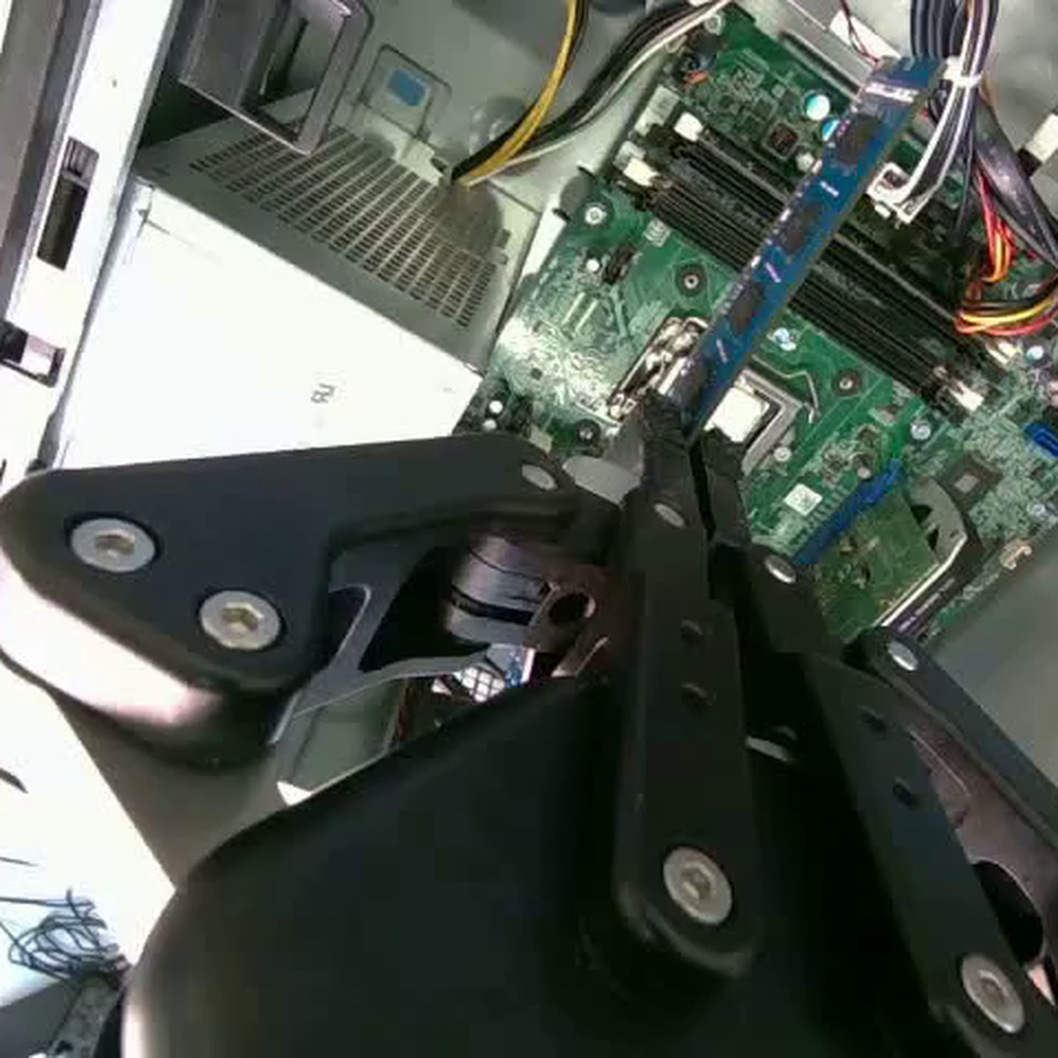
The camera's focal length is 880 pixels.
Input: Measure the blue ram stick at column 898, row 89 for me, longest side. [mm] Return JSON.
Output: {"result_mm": 74}
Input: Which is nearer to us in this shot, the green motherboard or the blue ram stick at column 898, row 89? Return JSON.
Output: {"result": "blue ram stick"}
